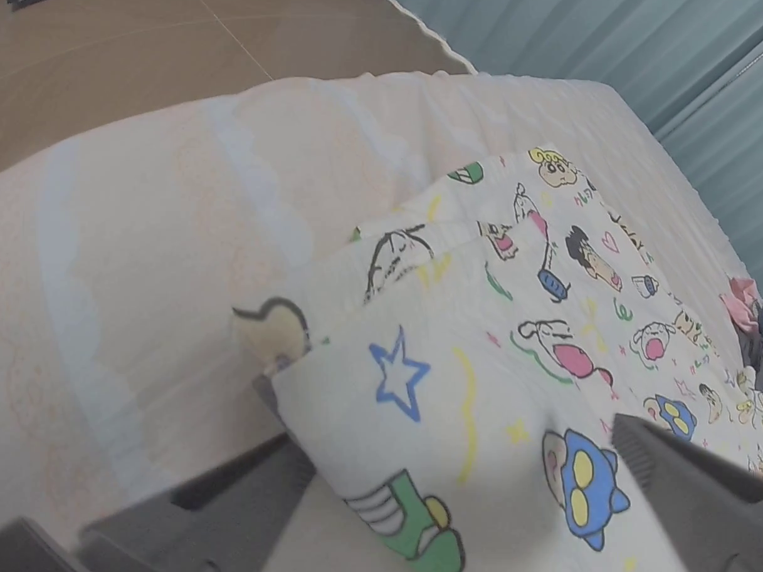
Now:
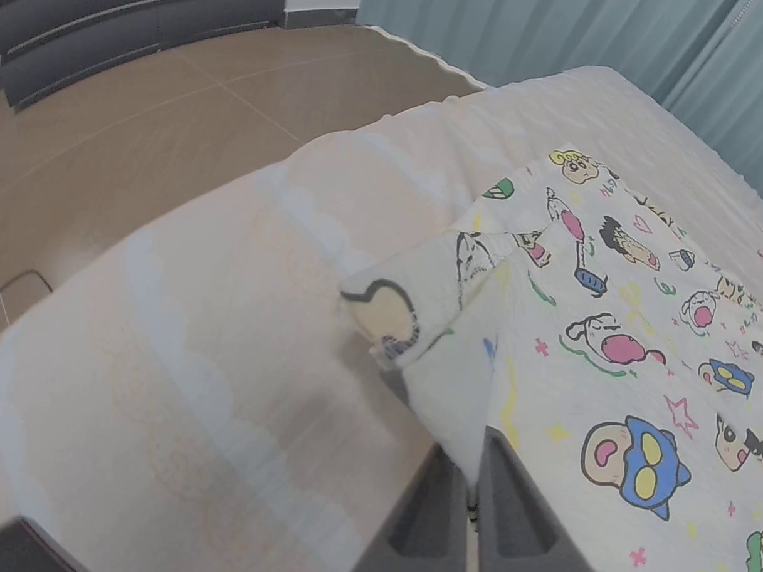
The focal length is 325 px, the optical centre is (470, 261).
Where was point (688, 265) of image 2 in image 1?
[650, 293]
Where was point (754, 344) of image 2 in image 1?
[701, 387]
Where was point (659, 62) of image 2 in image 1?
[661, 93]
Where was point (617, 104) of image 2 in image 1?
[610, 122]
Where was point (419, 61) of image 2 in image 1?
[424, 40]
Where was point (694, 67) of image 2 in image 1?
[693, 105]
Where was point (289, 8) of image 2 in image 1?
out of view
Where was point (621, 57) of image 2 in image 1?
[626, 79]
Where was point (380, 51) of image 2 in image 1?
[389, 22]
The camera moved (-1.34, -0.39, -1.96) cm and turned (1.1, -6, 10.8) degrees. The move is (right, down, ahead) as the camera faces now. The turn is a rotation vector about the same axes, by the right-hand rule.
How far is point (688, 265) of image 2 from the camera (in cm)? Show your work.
Match in image 1: (650, 293)
Lens distortion: too large to triangulate
Depth ~ 27.3 cm
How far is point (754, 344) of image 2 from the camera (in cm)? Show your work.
Match in image 1: (701, 387)
Lens distortion: too large to triangulate
Depth ~ 24.3 cm
